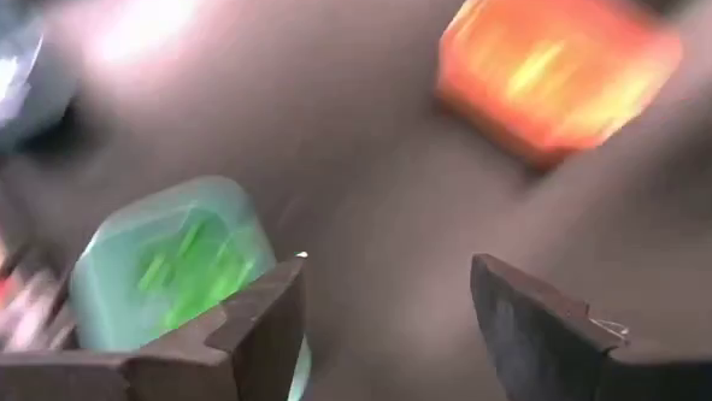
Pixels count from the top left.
Camera-to-orange basket seen at (549, 65) range in meters? No need to be exact. Format: JSON
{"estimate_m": 0.32}
Q: distance between the orange basket seen at (549, 65) and the green basket seen at (159, 265) in meters? No need to be exact. Format: JSON
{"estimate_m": 0.34}
The green basket seen at (159, 265) — depth in meters? No need to be exact. Format: JSON
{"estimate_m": 0.28}
